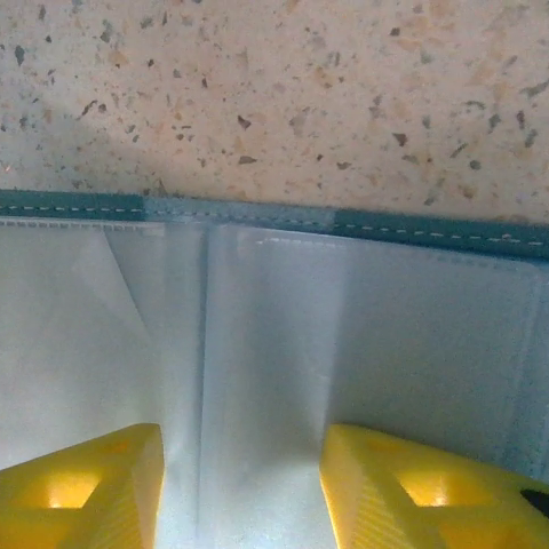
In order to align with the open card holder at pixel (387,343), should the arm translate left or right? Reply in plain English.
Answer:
Hmm, right.
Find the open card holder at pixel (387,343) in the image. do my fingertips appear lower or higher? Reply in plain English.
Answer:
The fingertips are lower in the image.
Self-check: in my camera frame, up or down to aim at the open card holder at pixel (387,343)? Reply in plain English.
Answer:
Up in the wrist-cam view.
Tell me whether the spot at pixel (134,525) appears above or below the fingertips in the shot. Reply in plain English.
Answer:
The spot at pixel (134,525) appears below the fingertips in the shot.
